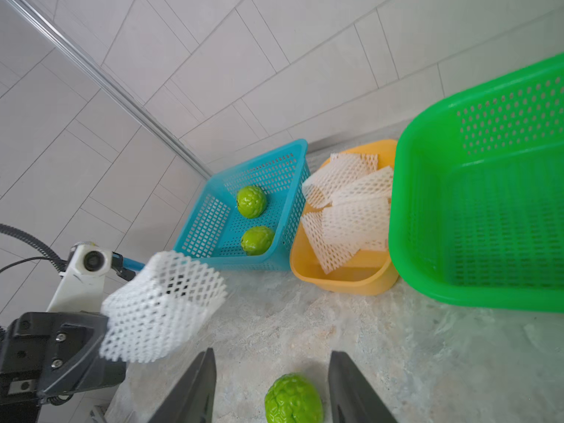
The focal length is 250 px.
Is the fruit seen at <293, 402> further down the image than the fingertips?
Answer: yes
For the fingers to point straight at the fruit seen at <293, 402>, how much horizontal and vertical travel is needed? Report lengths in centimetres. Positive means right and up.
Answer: +2.6, -23.9
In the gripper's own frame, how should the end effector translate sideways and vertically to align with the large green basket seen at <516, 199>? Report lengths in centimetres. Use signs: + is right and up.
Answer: +30.1, -2.7
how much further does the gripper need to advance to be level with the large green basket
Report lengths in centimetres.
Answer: 22.8
